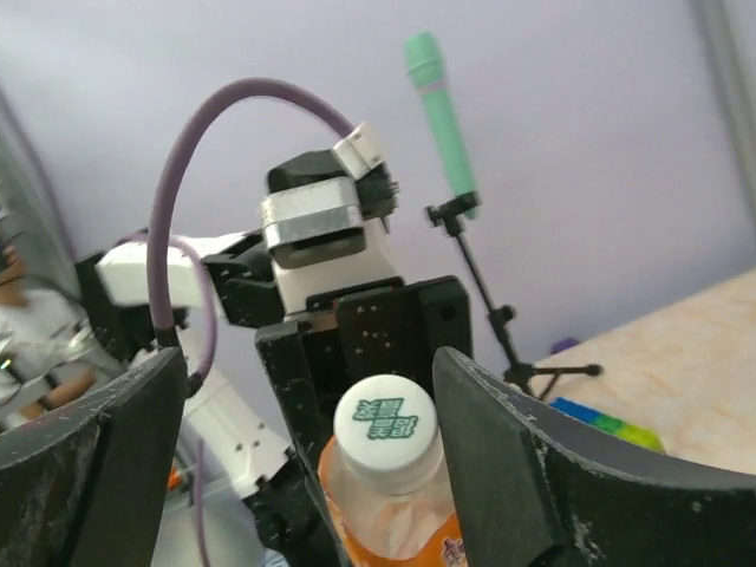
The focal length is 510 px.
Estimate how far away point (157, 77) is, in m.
0.753
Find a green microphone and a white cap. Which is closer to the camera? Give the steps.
Green microphone: at (425, 67), depth ≈ 60.7 cm
White cap: at (388, 440), depth ≈ 14.1 cm
Comparison: 14.1 < 60.7
Closer to the camera: white cap
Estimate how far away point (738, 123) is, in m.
0.734
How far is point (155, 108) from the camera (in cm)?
76.4
